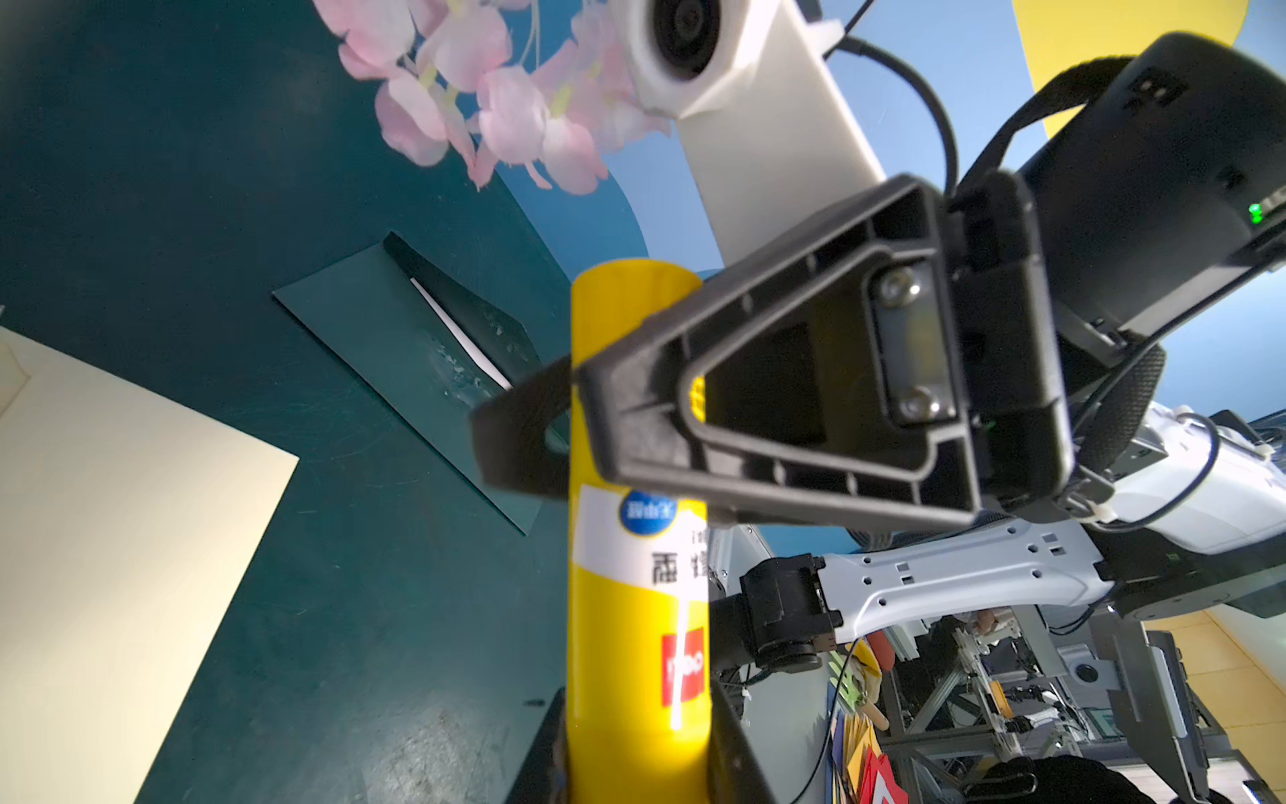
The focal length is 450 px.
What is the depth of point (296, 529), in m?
0.229
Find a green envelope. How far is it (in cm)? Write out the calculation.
Pixel: (359, 303)
Endpoints: (399, 414), (498, 310)
Size in pixels = sqrt((498 - 399)**2 + (414 - 310)**2) = 144 px
Actual size ~ 10.9 cm
Distance = focal length * actual size / size in pixels = 450 * 10.9 / 144 = 34.1 cm
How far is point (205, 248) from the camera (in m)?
0.248
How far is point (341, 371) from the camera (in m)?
0.283
